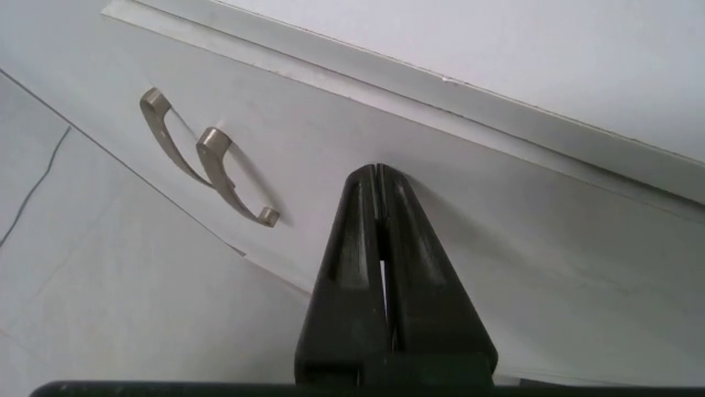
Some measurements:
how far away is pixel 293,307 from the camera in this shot 82.5 centimeters
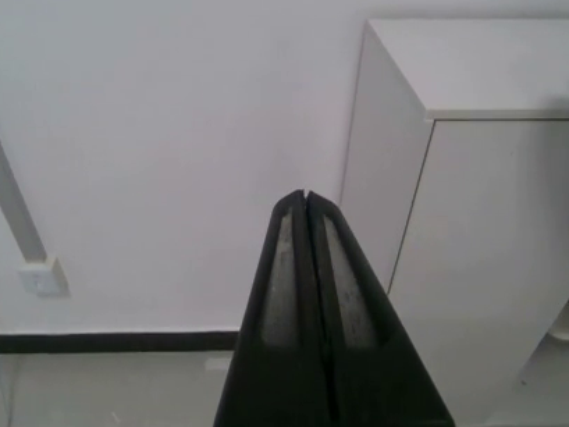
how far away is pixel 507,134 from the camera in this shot 38.4 centimeters
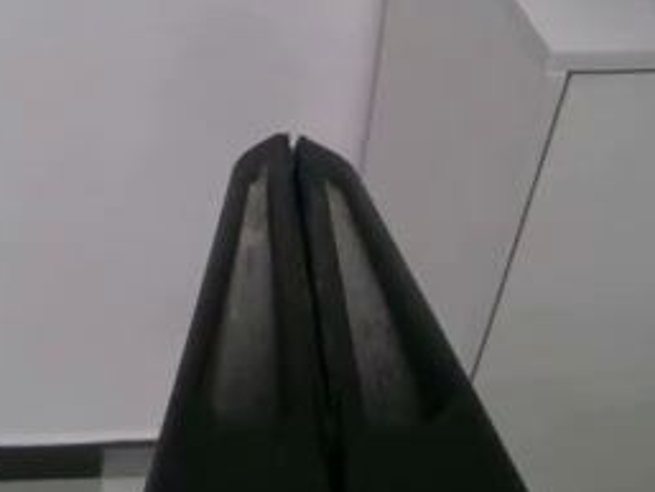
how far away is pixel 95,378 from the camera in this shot 84.9 centimeters
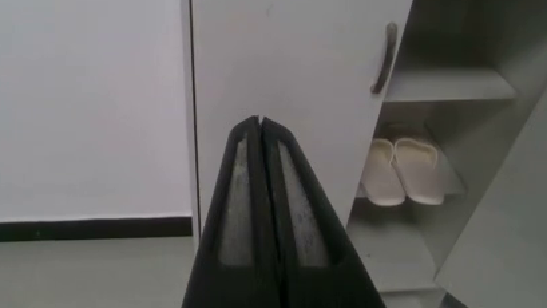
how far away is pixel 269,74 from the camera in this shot 48.5 centimeters
